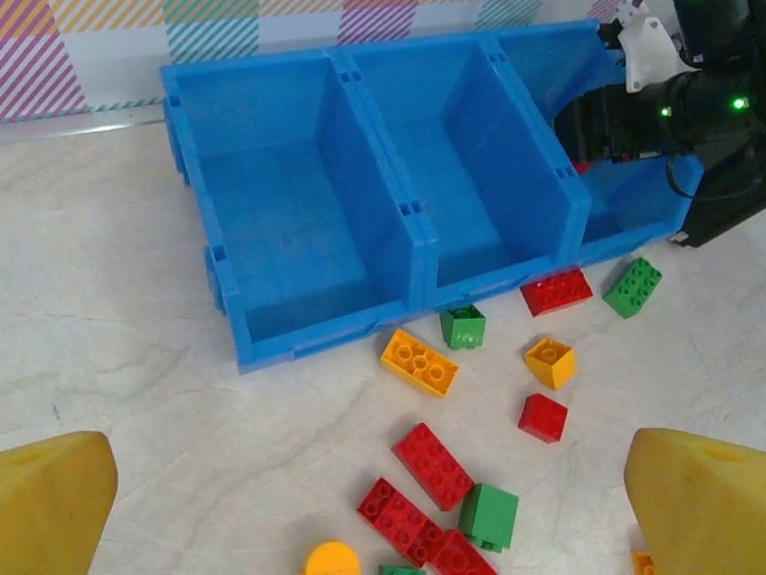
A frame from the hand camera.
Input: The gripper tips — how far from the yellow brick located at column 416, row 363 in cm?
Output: 36.2 centimeters
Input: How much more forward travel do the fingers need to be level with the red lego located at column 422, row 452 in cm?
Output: 23.5 centimeters
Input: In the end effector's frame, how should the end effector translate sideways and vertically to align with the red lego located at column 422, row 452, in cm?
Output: 4.6 centimeters to the right, 24.4 centimeters down
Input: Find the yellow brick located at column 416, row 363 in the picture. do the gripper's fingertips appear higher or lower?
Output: lower
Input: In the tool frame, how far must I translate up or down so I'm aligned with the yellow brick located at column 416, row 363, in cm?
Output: 20.2 centimeters down
